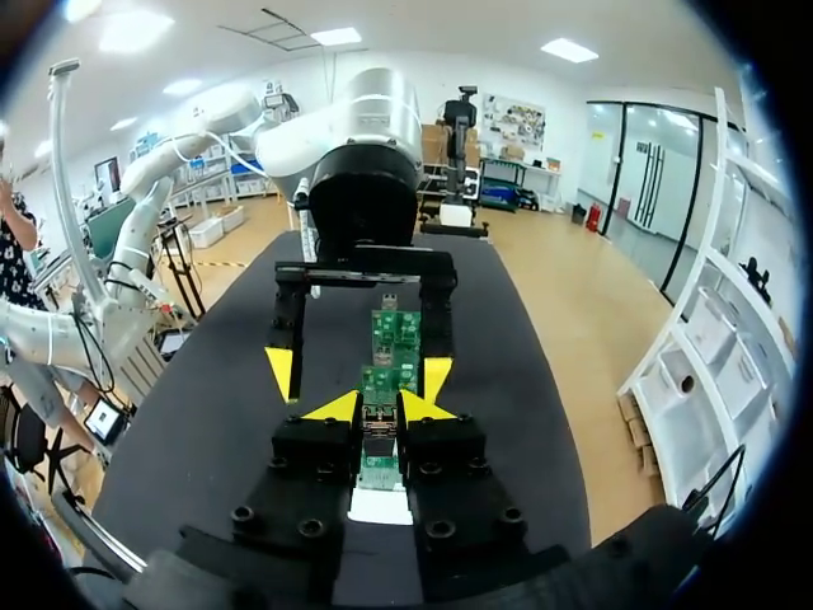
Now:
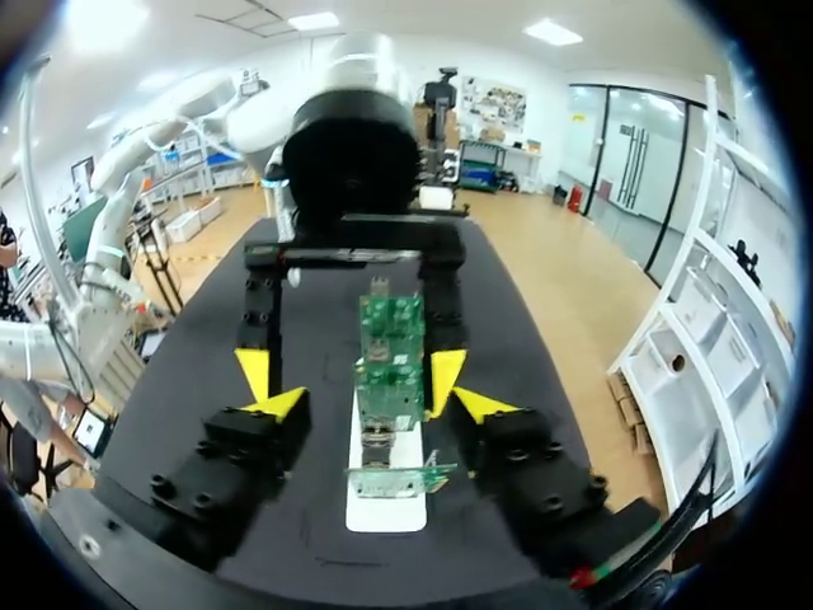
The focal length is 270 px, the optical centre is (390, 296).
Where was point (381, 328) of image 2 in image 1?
[390, 338]
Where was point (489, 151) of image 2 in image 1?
[509, 170]
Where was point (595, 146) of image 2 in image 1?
[612, 164]
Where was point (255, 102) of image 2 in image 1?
[283, 128]
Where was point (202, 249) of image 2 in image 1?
[224, 256]
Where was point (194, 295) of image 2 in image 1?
[219, 300]
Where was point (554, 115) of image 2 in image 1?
[573, 132]
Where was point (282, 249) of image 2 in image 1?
[307, 269]
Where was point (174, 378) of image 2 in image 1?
[196, 375]
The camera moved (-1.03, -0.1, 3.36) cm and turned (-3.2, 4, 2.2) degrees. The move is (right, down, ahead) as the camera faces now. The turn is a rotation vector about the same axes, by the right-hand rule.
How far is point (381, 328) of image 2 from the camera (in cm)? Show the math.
Same point in image 1: (390, 338)
Lens distortion: small
Corrected for the turn = (390, 338) rotated by (3.2, -4, -2.2) degrees = (373, 323)
Disparity in x = 373 - 381 = -8 px, too small to triangulate
Estimated depth ≈ 26.6 cm
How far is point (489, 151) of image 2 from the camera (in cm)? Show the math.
Same point in image 1: (509, 170)
Lens distortion: too large to triangulate
Estimated depth ≈ 353.2 cm
